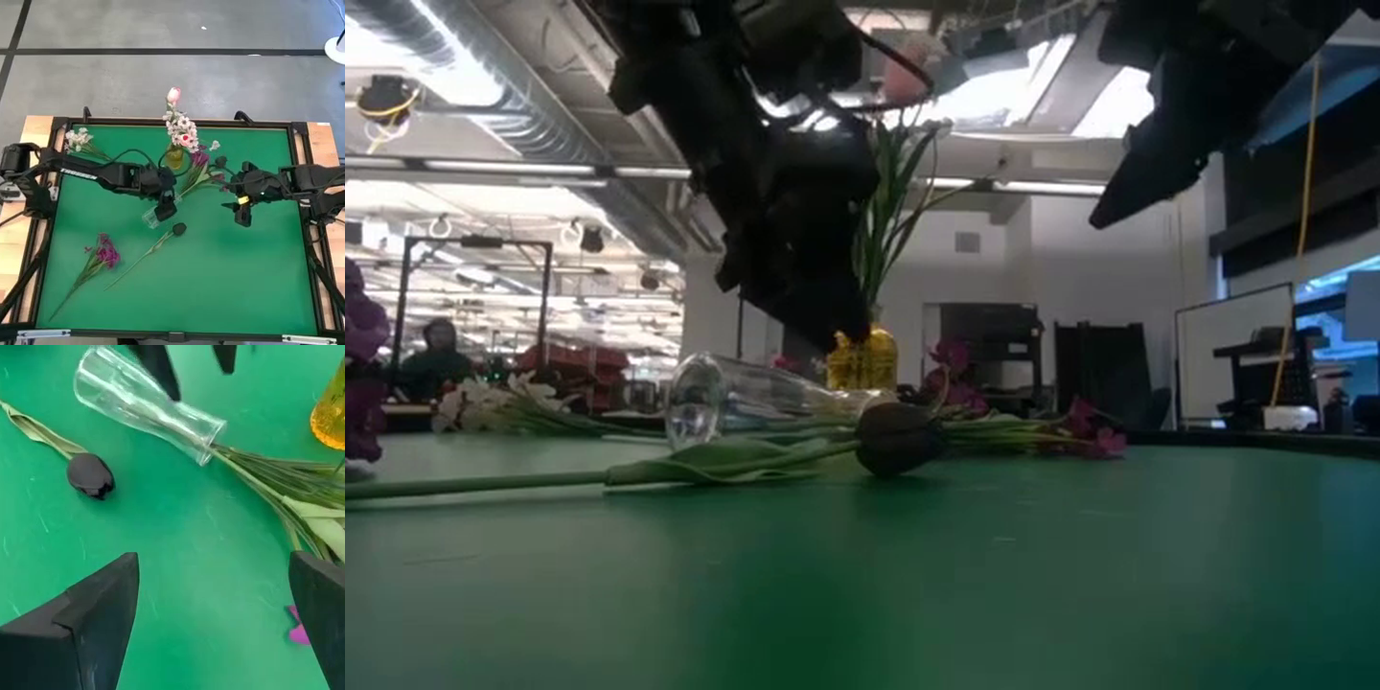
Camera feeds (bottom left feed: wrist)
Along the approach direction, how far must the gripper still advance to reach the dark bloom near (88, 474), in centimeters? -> 16.8 centimeters
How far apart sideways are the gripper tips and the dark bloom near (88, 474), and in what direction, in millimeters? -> Left: 91 millimeters
